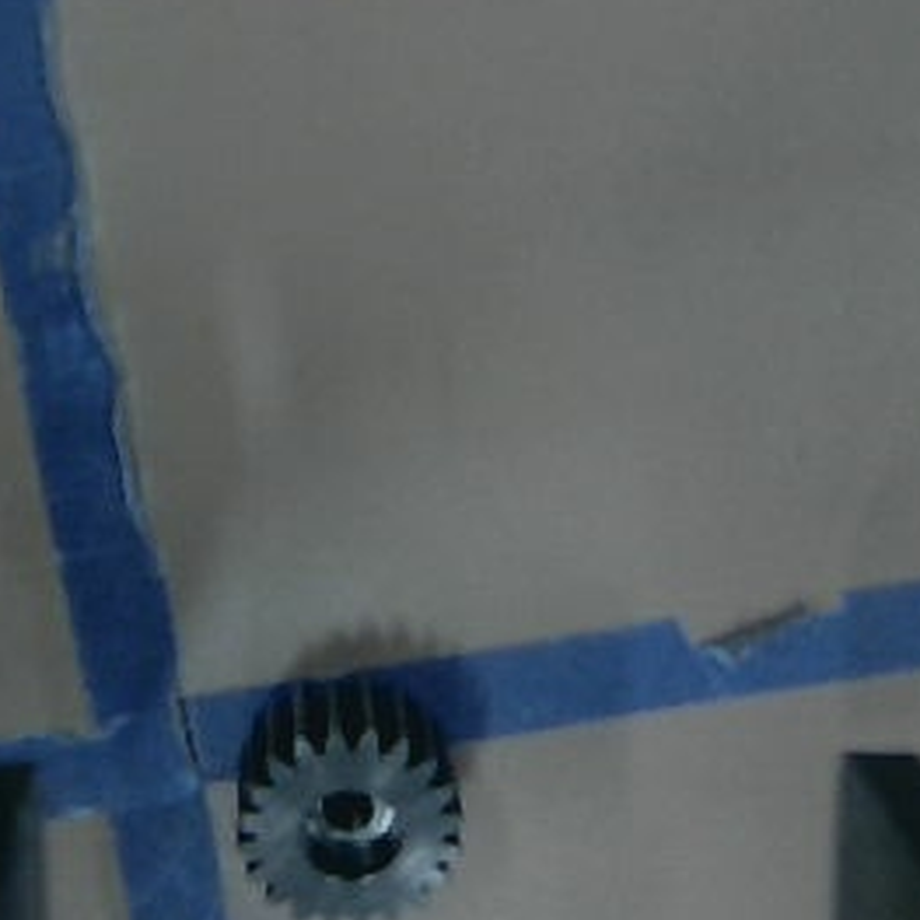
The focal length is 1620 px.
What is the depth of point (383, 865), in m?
0.160
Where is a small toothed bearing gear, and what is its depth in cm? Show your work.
Location: (348, 799)
Opposite edges: (349, 680), (349, 918)
Size in pixels = 918 - 680 = 238 px
Actual size ~ 2.4 cm
Distance = focal length * actual size / size in pixels = 1620 * 2.4 / 238 = 16.3 cm
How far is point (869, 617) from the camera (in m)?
0.164
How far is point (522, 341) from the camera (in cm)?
15.5
